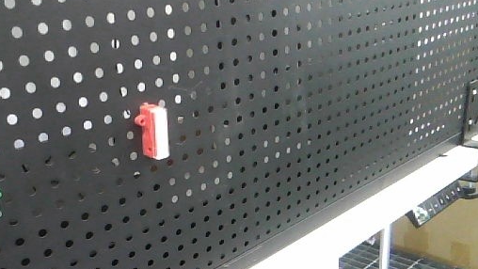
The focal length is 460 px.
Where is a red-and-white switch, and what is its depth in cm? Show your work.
Location: (155, 129)
Opposite edges: (150, 103), (153, 158)
Size in pixels = sqrt((153 - 150)**2 + (158 - 103)**2) = 55 px
True size ~ 3.9 cm
Distance from the camera = focal length * true size / size in pixels = 460 * 3.9 / 55 = 32.6 cm
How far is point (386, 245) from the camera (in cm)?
117.2
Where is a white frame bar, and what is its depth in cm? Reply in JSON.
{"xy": [371, 209], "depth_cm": 56.3}
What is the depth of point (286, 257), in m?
0.49
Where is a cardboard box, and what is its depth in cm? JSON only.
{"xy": [465, 245], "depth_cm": 140.0}
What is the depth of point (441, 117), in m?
0.65
